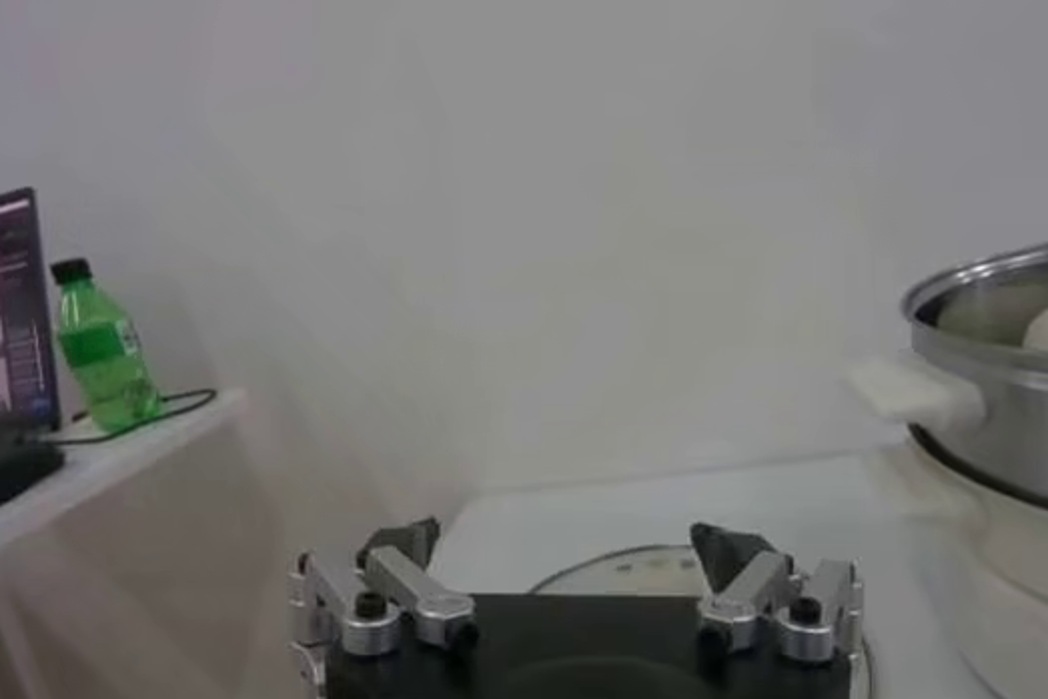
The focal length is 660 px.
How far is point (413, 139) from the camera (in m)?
0.697
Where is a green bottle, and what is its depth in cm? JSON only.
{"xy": [97, 339], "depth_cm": 61.1}
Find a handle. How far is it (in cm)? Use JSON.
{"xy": [916, 395], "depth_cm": 33.1}
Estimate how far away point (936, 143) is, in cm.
58.4
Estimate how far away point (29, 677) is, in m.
1.147
